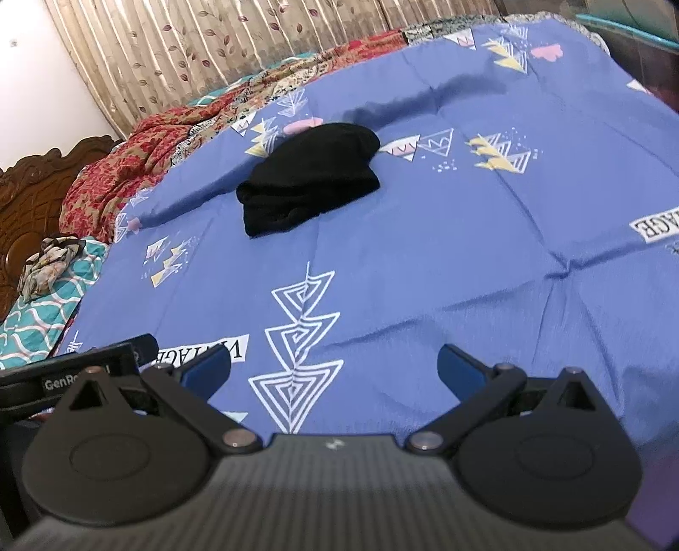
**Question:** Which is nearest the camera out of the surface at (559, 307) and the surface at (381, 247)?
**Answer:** the surface at (559, 307)

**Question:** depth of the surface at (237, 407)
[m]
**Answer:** 0.314 m

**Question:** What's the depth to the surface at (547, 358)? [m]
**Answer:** 0.216 m

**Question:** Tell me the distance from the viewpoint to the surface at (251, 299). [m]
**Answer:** 0.433 m

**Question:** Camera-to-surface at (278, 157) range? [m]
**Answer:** 0.580 m

